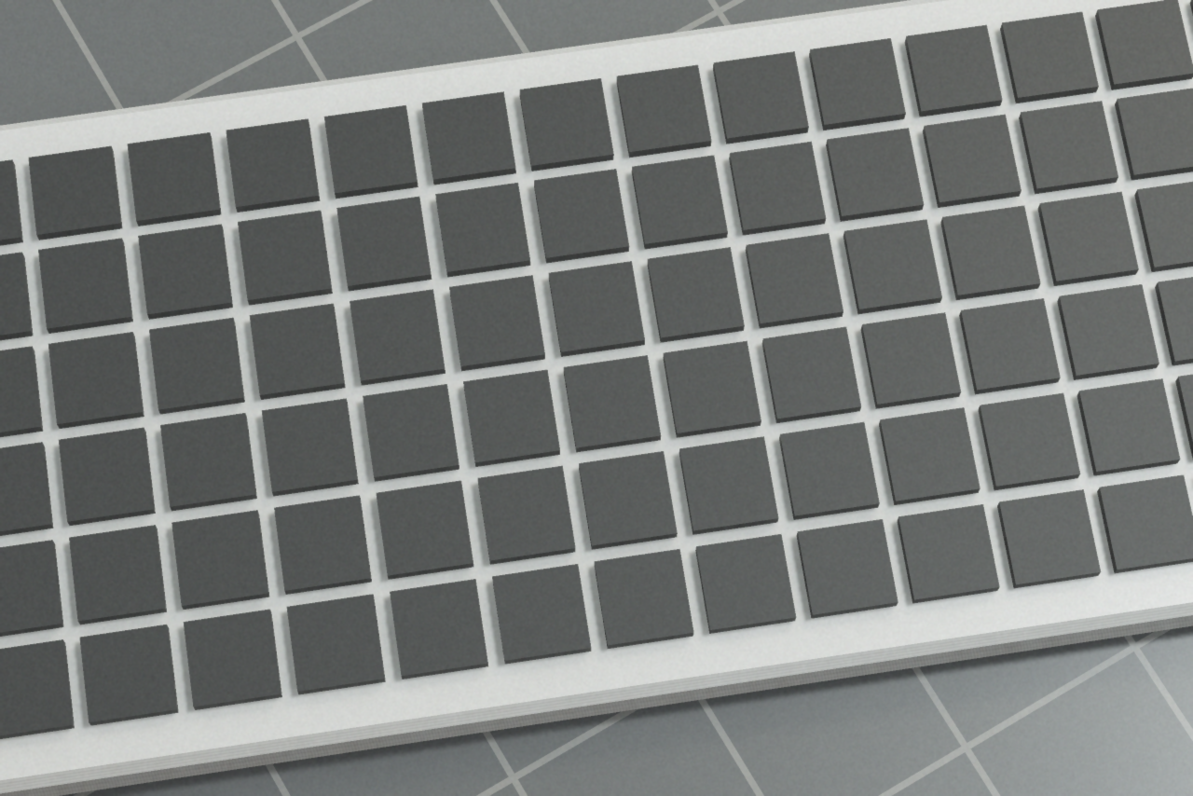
Depth to the spot at column 350, row 247, please. A rough figure will do. -> ~59 cm
Depth to the spot at column 747, row 740, please. A rough figure will do. -> ~58 cm
Depth to the spot at column 1146, row 215, please. A rough figure will do. -> ~59 cm
Depth to the spot at column 836, row 629, please. A rough figure will do. -> ~57 cm
Depth to the spot at column 1100, row 81, please. A rough figure will do. -> ~60 cm
